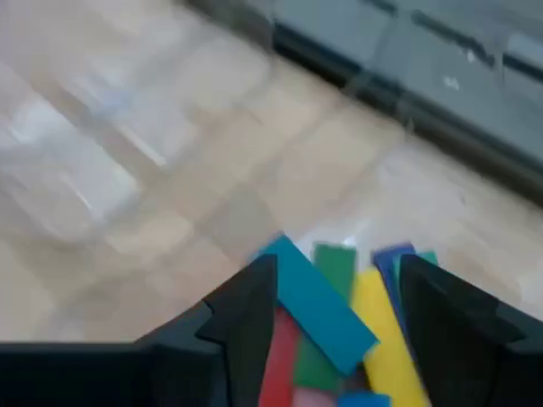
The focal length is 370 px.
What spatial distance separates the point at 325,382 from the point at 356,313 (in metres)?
0.039

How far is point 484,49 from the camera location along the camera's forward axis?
0.292 metres

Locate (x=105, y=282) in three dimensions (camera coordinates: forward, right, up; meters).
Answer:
(0.253, -0.109, -0.052)

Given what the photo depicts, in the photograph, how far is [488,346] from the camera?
60mm

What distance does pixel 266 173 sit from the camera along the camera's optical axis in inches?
10.76

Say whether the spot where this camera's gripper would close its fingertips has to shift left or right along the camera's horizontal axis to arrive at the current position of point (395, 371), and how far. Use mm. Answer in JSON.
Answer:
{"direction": "right", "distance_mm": 44}

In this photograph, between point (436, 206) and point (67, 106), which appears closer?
point (436, 206)

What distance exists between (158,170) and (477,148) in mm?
234

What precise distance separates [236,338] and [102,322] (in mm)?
209

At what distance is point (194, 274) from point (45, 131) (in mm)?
188

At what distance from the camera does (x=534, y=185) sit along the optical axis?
0.229m

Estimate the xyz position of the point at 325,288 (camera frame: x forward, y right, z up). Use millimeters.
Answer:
(192, 29, -45)

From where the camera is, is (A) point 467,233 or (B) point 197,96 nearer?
(A) point 467,233

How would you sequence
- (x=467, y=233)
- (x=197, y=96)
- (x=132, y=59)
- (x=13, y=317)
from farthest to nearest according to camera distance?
(x=132, y=59), (x=197, y=96), (x=13, y=317), (x=467, y=233)

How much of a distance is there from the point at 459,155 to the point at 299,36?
0.164 m

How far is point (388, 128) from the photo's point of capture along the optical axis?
274 millimetres

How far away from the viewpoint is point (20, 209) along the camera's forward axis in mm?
289

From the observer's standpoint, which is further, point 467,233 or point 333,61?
point 333,61

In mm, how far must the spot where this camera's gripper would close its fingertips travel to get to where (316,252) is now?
101

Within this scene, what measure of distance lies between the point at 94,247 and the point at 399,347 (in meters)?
0.211

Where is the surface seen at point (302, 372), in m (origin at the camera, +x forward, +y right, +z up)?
(0.183, 0.016, -0.085)

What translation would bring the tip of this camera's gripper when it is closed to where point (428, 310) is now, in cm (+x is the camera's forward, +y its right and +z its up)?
(-2.4, 1.6, -0.6)

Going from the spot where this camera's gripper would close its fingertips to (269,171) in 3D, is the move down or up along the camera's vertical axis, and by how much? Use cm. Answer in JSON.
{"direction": "up", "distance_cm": 4.3}

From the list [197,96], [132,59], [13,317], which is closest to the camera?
[13,317]

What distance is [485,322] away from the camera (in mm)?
62

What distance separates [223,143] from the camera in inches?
11.46

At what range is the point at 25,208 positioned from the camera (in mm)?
289
